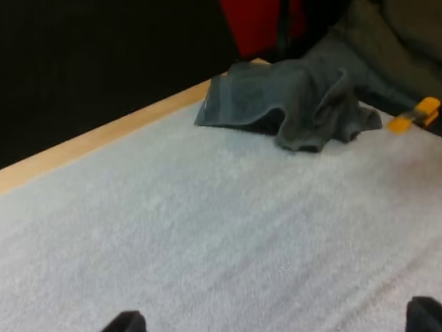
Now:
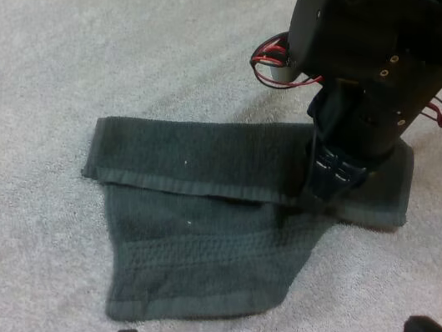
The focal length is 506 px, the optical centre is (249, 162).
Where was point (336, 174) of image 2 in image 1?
moved
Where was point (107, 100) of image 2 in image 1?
[176, 279]
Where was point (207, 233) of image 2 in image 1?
out of view
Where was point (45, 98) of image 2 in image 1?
[121, 285]
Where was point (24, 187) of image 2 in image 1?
out of view
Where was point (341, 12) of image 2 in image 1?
moved
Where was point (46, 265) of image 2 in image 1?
out of view
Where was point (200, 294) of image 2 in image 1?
out of view
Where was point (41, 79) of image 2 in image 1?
[117, 267]
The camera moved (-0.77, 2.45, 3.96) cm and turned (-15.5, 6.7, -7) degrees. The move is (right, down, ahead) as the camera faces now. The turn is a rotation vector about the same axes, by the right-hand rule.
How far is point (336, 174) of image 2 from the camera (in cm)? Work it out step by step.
Same point in image 1: it moved, so can't triangulate
Depth by eye: about 37.4 cm
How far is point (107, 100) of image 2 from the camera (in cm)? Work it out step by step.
Same point in image 1: (176, 279)
Lens distortion: small
Corrected for the turn = (176, 279) rotated by (15.5, -6.7, 7) degrees = (111, 128)
Parallax in y = 128 - 100 = 28 px
Pixels from centre = 128 - 162 = -34 px
Depth = (focal length * move down - pixels from centre * move ahead) / parallax = (506 * 2.45 - (-34) * 3.96) / 28 = (1239.7 - (-134.64)) / 28 = 1374.34 / 28 = 49.1 cm
